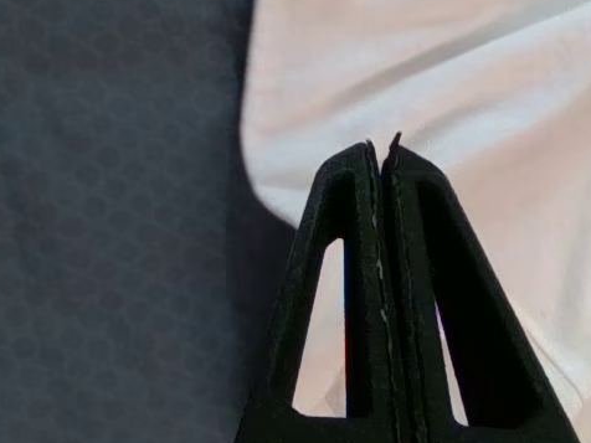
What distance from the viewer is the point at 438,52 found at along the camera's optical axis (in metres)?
0.261

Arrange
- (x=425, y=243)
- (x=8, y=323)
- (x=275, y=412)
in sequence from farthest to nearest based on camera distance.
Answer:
(x=8, y=323), (x=425, y=243), (x=275, y=412)

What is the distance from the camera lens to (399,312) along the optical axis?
3.87 inches

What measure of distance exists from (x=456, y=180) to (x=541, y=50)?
0.169 ft

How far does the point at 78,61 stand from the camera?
22.2 centimetres

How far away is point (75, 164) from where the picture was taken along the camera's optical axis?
0.737 ft

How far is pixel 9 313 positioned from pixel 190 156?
66 mm

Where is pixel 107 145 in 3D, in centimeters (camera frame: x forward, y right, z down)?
(22.7, -5.2, -2.1)

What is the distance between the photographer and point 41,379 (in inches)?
8.91

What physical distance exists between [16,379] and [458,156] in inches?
5.74

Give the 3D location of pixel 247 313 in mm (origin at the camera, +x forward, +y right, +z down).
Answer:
(248, -14, 28)

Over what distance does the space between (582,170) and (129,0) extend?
0.171 metres

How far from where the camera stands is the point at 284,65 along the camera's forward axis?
23.9 cm

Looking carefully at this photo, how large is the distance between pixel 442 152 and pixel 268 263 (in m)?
0.065

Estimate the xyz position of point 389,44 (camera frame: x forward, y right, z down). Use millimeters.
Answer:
(253, 29, -56)

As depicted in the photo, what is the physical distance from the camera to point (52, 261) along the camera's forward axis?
0.225 m

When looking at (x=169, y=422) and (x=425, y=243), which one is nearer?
(x=425, y=243)

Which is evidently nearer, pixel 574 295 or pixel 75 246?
pixel 75 246

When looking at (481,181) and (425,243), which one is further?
(481,181)

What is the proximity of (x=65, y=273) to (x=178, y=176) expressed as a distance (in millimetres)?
41

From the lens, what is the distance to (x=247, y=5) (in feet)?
0.770

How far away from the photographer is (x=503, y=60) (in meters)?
0.258

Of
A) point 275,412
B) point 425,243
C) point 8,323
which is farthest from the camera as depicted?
point 8,323
